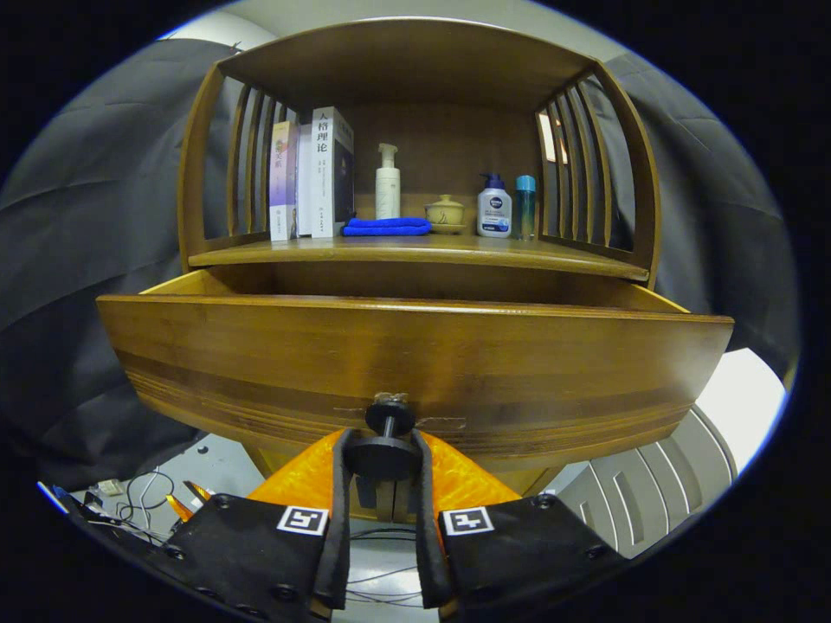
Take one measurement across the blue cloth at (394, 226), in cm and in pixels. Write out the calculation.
Real span ≈ 13.4 cm
Edges: (343, 227), (431, 226)
Span in the image = √((431 − 343)² + (227 − 226)²) = 88 px
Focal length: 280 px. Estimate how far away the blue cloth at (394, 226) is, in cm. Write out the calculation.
Depth = focal length × real span / span in the image = 280 × 13.4 / 88 = 42.6 cm
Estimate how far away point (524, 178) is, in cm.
40.1
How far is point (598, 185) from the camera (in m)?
0.268
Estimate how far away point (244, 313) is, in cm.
14.2
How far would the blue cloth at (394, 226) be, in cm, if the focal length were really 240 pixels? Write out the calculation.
Depth = focal length × real span / span in the image = 240 × 13.4 / 88 = 36.5 cm
